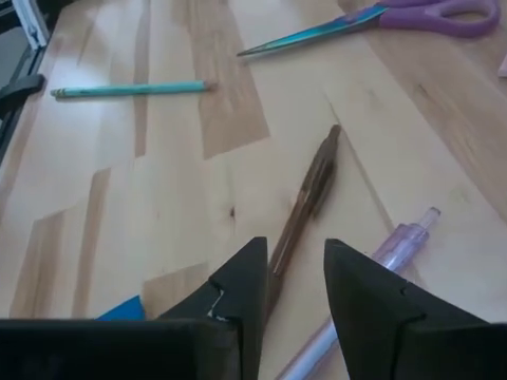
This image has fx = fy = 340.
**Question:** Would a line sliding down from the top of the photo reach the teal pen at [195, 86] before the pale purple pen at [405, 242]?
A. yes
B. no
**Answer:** A.

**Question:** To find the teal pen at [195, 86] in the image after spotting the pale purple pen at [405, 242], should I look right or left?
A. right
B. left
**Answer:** B.

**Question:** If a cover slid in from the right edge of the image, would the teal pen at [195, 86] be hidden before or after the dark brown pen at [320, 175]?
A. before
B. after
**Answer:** B.

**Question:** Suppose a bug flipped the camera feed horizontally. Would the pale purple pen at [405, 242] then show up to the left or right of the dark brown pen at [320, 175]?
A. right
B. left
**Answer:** B.

